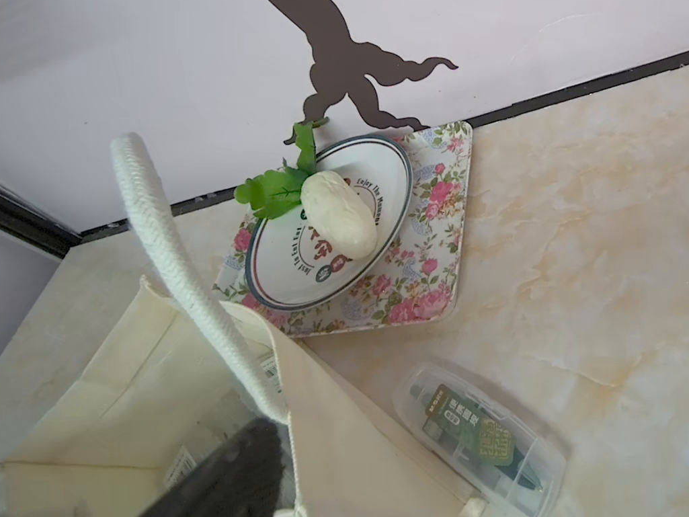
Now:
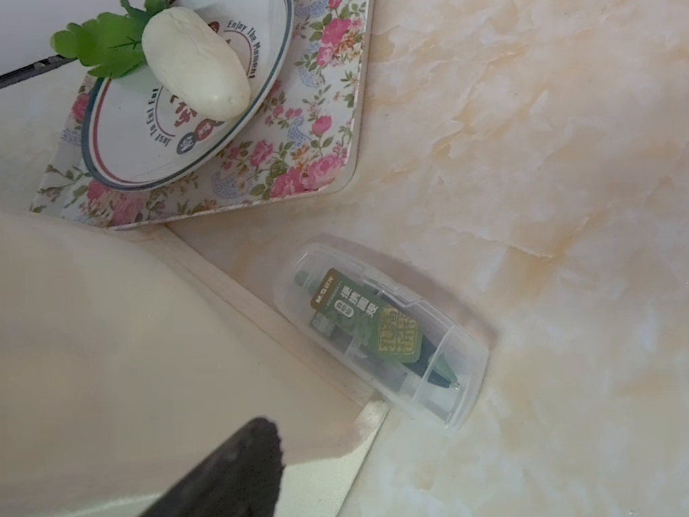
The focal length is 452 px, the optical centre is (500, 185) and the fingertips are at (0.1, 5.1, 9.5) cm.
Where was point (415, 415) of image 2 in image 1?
[507, 511]
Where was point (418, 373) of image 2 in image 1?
[509, 476]
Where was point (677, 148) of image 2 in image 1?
out of view
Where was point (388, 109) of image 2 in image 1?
[482, 256]
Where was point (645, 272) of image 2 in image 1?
[688, 403]
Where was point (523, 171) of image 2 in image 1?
[589, 313]
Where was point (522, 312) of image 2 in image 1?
[590, 430]
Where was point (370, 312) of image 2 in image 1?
[472, 421]
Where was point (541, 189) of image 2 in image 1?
[604, 330]
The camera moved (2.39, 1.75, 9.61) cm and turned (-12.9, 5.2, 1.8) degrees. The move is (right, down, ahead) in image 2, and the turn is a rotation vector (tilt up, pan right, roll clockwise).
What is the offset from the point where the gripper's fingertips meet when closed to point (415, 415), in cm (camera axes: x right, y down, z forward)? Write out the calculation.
Same point in image 1: (507, 511)
Lens distortion: small
Corrected for the turn = (507, 511) rotated by (12.9, -5.2, -1.8) degrees = (475, 377)
Parallax in x = 475 - 415 = 60 px
Pixels from centre = 475 - 500 = -25 px
Depth = (focal length * move right - pixels from centre * move ahead) / parallax = (452 * 2.39 - (-25) * 9.61) / 60 = (1080.28 - (-240.25)) / 60 = 1320.53 / 60 = 22.0 cm
Right of the camera ≈ -4.1 cm
Down from the camera ≈ 10.5 cm
Offset = (right, down, depth) - fingertips = (-4.1, 10.5, 22.0) - (0.1, 5.1, 9.5) = (-4.2, 5.4, 12.5) cm
Between the fingers? no
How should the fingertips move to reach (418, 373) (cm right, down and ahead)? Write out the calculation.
Same point in image 1: (509, 476)
Lens distortion: small
Corrected for the turn = (509, 476) rotated by (12.9, -5.2, -1.8) degrees = (476, 349)
Parallax in x = 476 - 418 = 58 px
Pixels from centre = 476 - 500 = -24 px
Depth = (focal length * move right - pixels from centre * move ahead) / parallax = (452 * 2.39 - (-24) * 9.61) / 58 = (1080.28 - (-230.64)) / 58 = 1310.92 / 58 = 22.6 cm
Right of the camera ≈ -4.1 cm
Down from the camera ≈ 8.8 cm
Offset = (right, down, depth) - fingertips = (-4.1, 8.8, 22.6) - (0.1, 5.1, 9.5) = (-4.2, 3.7, 13.1) cm
Between the fingers? no
